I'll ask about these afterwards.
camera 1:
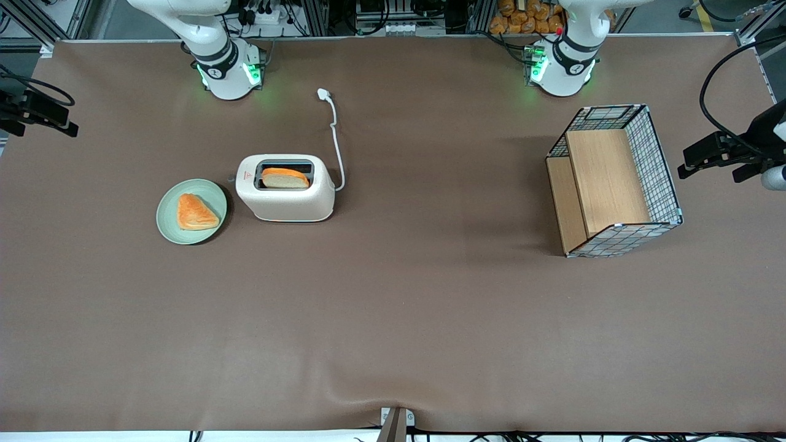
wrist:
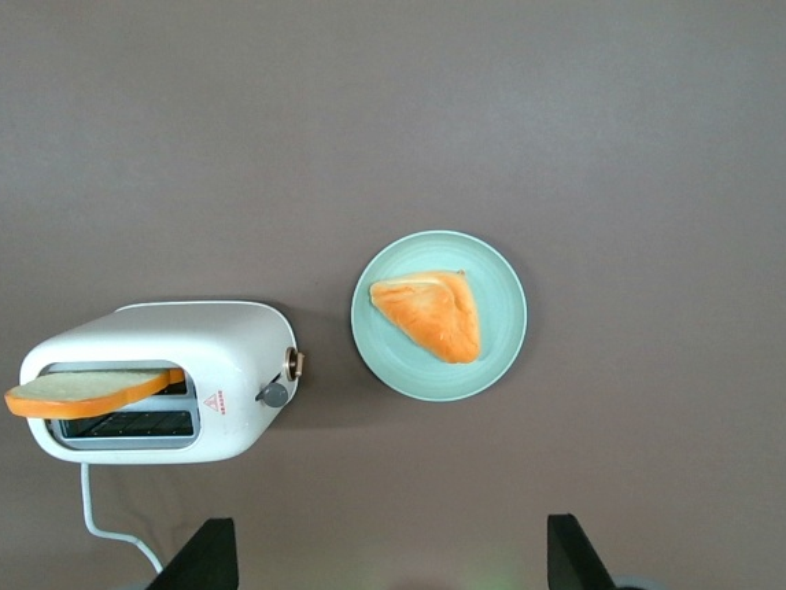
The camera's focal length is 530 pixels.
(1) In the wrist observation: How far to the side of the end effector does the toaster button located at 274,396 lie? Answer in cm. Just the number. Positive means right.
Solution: -13.9
